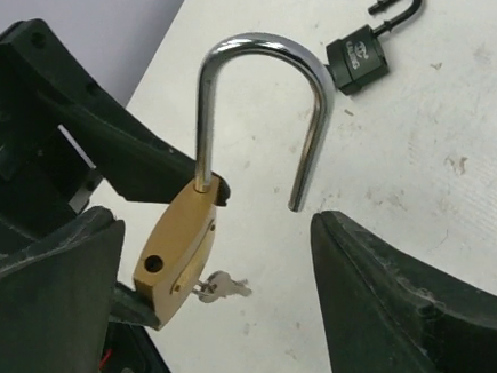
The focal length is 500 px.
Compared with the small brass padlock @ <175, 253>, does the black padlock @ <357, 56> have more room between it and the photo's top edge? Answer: no
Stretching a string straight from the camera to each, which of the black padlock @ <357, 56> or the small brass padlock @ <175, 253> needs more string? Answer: the black padlock
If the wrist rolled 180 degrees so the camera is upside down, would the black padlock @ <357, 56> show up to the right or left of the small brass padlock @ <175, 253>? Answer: left
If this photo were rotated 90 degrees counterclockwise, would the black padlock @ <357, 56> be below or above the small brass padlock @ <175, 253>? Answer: above
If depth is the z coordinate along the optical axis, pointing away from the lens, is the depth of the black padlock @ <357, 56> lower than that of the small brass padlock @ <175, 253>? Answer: no
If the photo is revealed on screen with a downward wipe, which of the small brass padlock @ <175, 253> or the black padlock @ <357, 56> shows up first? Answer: the black padlock
